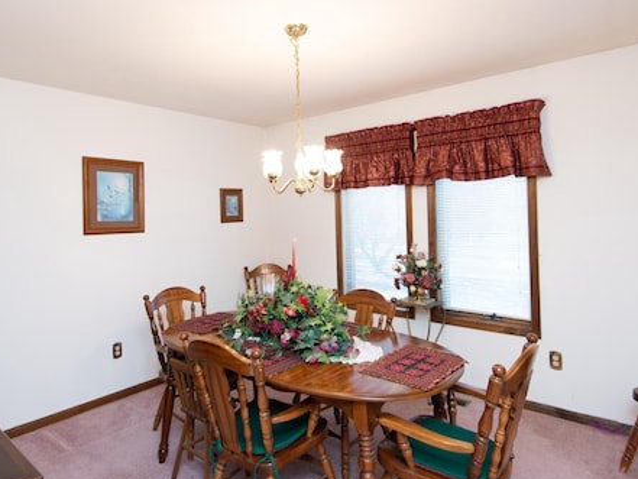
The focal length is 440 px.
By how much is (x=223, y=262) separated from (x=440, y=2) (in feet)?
10.2

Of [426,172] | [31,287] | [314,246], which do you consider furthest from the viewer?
[314,246]

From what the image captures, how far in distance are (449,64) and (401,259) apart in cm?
148

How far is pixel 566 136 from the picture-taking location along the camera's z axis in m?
3.09

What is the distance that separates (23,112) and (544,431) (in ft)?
13.5

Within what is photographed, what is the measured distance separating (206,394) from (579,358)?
100 inches

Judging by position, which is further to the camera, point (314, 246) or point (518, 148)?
point (314, 246)

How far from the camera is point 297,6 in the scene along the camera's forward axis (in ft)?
6.63

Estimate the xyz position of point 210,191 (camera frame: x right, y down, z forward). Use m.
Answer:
(-1.07, -0.47, 4.25)

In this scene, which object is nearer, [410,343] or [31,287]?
[410,343]

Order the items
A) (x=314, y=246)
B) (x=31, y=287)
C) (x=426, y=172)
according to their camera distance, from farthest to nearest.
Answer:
(x=314, y=246) > (x=426, y=172) > (x=31, y=287)

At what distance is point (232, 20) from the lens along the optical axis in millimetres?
2133

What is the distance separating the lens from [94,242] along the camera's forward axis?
11.0 ft

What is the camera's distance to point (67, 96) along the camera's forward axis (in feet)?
10.3

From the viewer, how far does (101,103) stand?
3.34 metres

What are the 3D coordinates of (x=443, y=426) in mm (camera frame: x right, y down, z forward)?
(552, 835, 2082)

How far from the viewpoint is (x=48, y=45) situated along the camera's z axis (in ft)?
7.54

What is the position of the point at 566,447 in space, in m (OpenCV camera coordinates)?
(1.47, 1.24, 2.84)

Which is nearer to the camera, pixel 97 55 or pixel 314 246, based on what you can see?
pixel 97 55

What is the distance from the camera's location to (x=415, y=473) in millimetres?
1808

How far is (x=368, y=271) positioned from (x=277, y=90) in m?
1.83

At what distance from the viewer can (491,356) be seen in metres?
3.49

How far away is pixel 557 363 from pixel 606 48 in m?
2.10
